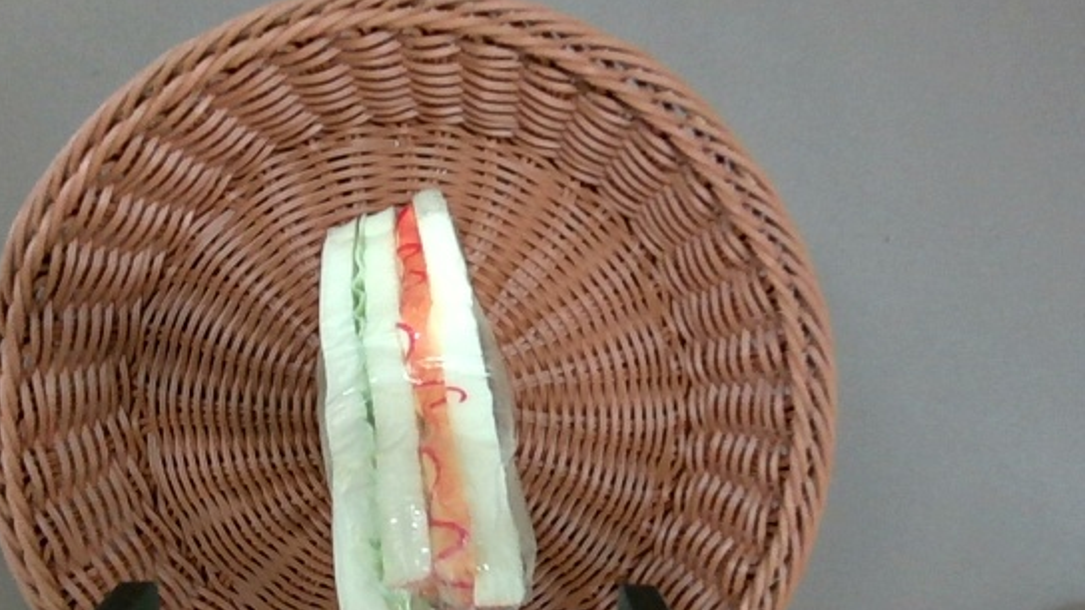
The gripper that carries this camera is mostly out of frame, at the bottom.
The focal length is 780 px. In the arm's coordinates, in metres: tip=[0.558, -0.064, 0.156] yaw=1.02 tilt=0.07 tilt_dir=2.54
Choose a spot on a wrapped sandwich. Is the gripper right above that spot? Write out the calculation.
Wrapped sandwich: pixel (417, 439)
Going straight down, the gripper lands at: (402, 547)
Gap right in the image: about 0.004 m
Gap up in the image: about 0.022 m
Image right, in the arm's axes = (cos(yaw), sin(yaw)) = (cos(1.02), sin(1.02)) = (0.523, 0.852)
Image up, in the arm's axes = (-sin(yaw), cos(yaw)) = (-0.852, 0.523)
Move = gap right * image right + gap up * image up = 0.004 * (0.523, 0.852) + 0.022 * (-0.852, 0.523) = (-0.017, 0.015) m
Target = tip + move = (0.558, -0.064) + (-0.017, 0.015) = (0.541, -0.049) m
Distance to move = sqrt((-0.017)^2 + 0.015^2) = 0.023 m
Lined up (within 0.02 m)? 0.023 >= 0.02, so no
